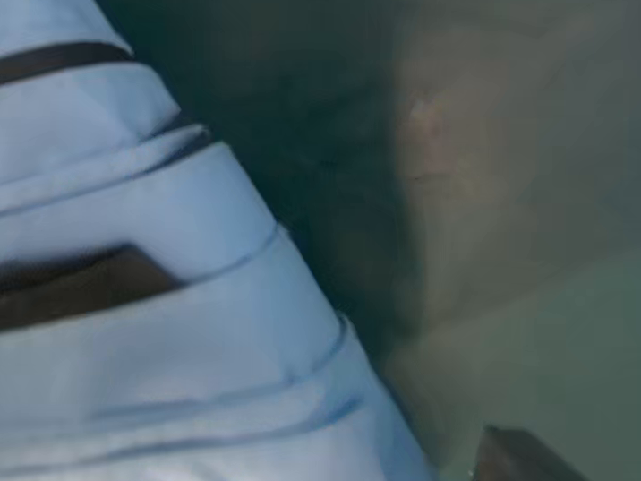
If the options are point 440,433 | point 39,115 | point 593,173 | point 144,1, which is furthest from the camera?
point 440,433

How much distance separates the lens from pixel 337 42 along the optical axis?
0.09 meters

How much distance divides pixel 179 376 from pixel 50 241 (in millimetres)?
21

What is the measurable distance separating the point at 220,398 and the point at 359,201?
44 mm

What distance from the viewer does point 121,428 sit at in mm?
71

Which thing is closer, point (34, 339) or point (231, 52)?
point (34, 339)

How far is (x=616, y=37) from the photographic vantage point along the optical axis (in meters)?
0.10

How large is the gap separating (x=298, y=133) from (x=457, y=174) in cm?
2.9

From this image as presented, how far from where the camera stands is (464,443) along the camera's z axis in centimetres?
14.1

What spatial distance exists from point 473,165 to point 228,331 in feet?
0.18

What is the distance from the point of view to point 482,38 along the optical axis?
0.324ft

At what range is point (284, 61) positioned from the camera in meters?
0.09

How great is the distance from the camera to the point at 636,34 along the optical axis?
0.10m

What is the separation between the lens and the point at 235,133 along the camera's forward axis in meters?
0.10

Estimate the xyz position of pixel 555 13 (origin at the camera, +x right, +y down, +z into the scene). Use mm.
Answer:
(35, -34, 100)

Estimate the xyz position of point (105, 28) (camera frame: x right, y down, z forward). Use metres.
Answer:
(-0.026, -0.024, 0.067)

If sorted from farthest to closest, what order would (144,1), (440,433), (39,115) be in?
(440,433)
(144,1)
(39,115)

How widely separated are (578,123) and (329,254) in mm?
46

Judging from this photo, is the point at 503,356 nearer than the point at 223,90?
No

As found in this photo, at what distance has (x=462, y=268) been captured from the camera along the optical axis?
4.69 inches

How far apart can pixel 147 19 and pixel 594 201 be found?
8.4 centimetres

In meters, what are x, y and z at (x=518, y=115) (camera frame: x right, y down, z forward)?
(0.031, -0.020, 0.107)

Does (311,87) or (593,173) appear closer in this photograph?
(311,87)
